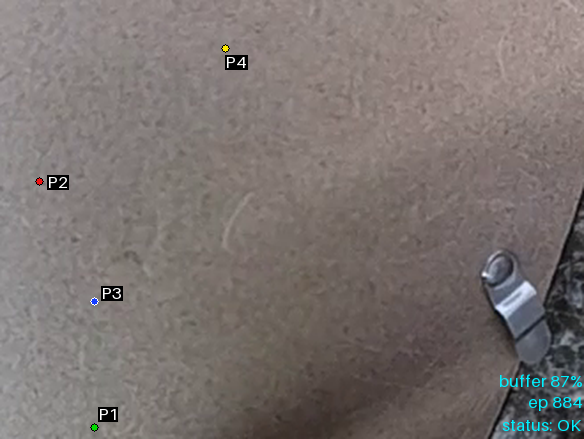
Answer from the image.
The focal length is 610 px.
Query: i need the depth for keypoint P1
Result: Close to 8.4 cm.
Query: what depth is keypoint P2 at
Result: Somewhere near 7.9 cm.
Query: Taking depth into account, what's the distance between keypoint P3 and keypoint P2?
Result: Straight line: 1.9 cm.
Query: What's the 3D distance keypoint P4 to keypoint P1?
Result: Around 5.9 cm, point to point.
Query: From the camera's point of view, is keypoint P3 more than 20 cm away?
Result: No
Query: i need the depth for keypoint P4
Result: It's roughly 8.4 cm from the lens.
